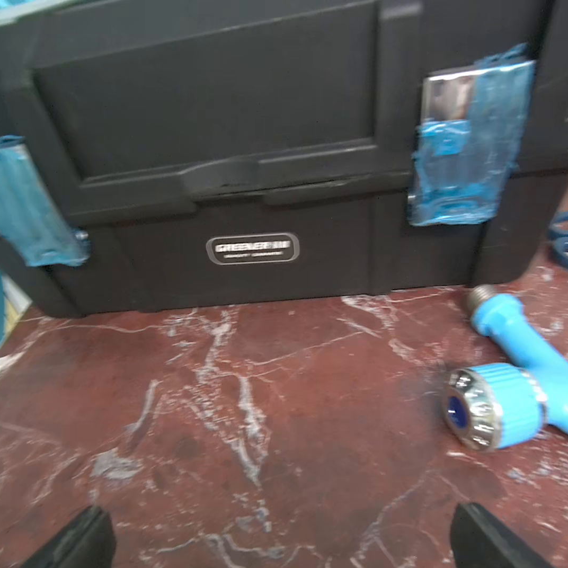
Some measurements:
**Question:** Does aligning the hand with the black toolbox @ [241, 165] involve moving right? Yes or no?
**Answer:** no

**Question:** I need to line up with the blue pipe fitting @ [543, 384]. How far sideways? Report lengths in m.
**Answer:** Probably 0.129 meters to the right.

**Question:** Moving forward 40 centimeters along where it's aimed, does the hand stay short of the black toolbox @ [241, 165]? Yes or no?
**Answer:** no

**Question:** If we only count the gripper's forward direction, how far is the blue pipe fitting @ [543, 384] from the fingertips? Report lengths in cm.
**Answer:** I'd say 8.0 centimeters.

